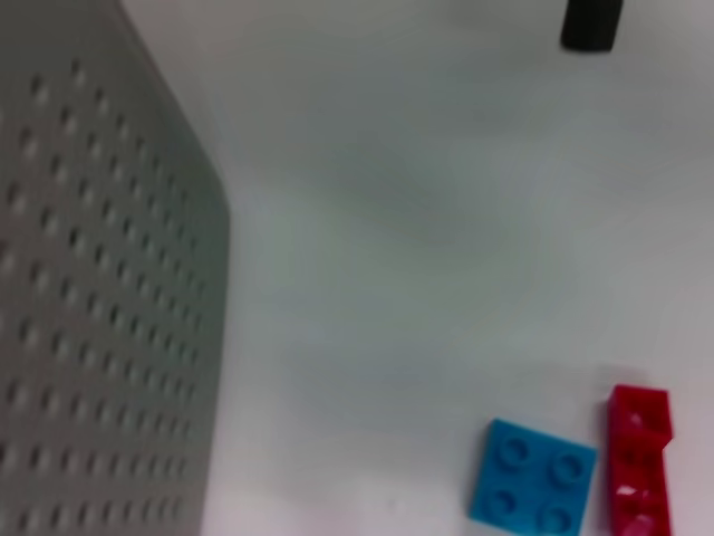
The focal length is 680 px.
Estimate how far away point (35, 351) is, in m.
0.118
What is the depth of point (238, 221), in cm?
25.1
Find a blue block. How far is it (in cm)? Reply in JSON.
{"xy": [533, 479], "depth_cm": 20.5}
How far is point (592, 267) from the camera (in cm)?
23.2
